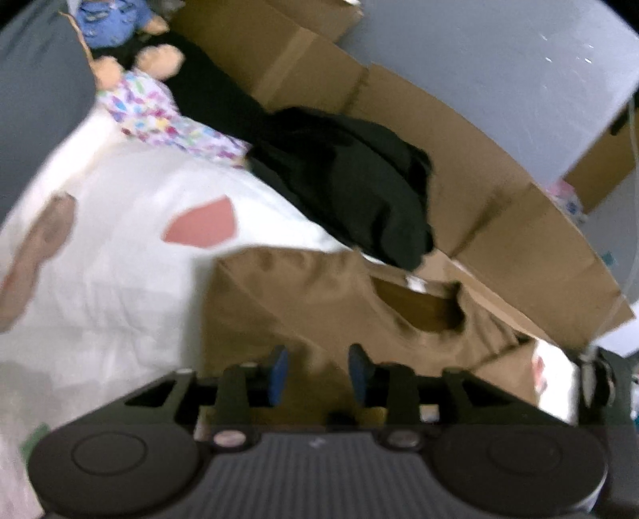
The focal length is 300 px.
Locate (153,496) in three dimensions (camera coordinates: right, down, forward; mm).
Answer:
(-29, 39, 37)

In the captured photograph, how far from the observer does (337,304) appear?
33.5cm

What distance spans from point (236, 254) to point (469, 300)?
34.3 cm

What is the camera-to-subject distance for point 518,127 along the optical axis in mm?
339

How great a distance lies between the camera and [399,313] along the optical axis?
1.204ft

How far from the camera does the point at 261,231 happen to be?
311 mm

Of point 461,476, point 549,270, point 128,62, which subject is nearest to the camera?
point 461,476

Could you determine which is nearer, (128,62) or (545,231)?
(128,62)

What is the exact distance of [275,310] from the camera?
0.934 feet

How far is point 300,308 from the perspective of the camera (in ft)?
1.010

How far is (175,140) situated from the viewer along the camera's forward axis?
33.7 cm

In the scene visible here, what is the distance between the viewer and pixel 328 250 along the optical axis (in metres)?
0.378

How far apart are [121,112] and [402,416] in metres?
0.424

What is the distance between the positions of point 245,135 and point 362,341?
33.4 cm

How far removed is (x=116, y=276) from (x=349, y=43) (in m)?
0.447

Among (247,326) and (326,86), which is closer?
(247,326)

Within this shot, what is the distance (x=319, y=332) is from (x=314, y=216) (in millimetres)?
161

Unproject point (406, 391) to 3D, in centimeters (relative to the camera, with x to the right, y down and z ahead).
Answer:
(2.7, 3.3, 8.3)

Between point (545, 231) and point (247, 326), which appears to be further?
point (545, 231)

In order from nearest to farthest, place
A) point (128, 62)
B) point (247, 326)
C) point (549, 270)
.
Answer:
point (247, 326)
point (128, 62)
point (549, 270)

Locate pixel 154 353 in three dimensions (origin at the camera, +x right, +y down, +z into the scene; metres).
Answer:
(-0.145, 0.065, 0.231)

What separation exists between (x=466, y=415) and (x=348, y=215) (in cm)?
33.0

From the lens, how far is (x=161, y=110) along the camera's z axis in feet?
1.091
